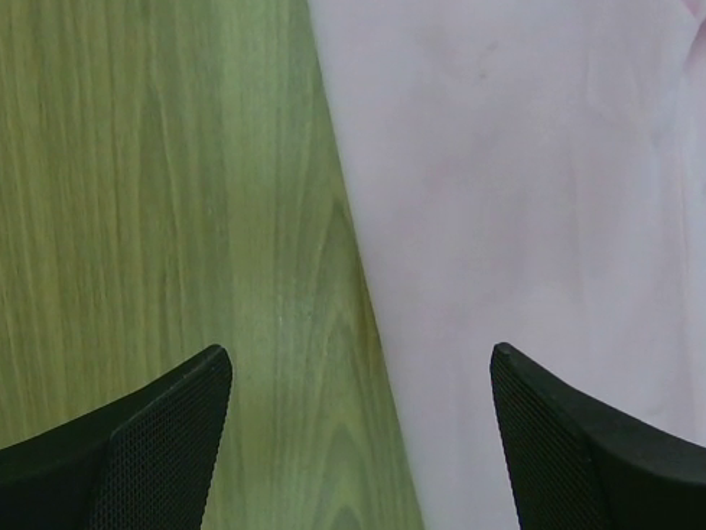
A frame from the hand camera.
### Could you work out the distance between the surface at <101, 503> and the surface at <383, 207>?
About 15.3cm apart.

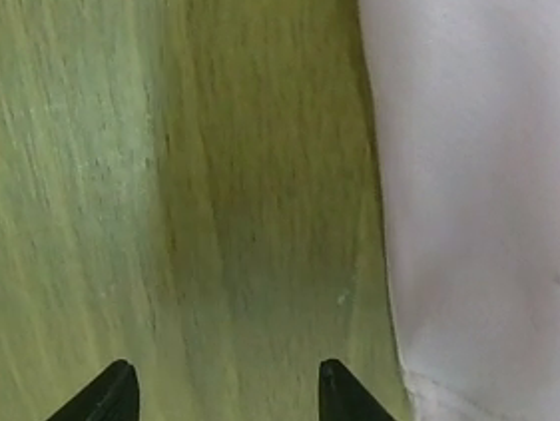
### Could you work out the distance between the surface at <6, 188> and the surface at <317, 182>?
About 6.1cm apart.

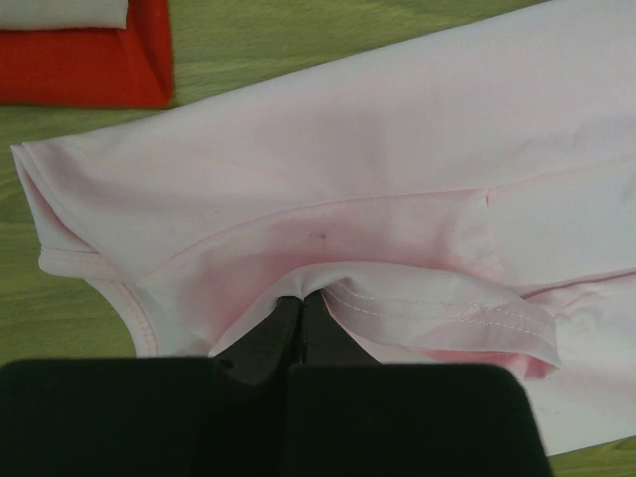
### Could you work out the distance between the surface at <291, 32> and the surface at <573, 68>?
About 14.3cm apart.

